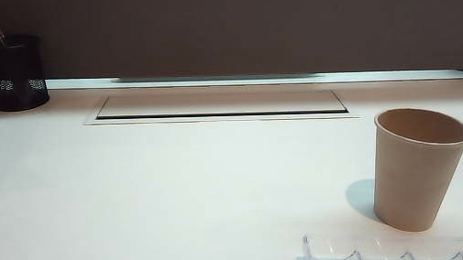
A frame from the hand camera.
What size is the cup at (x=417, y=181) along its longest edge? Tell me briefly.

109 mm end to end.

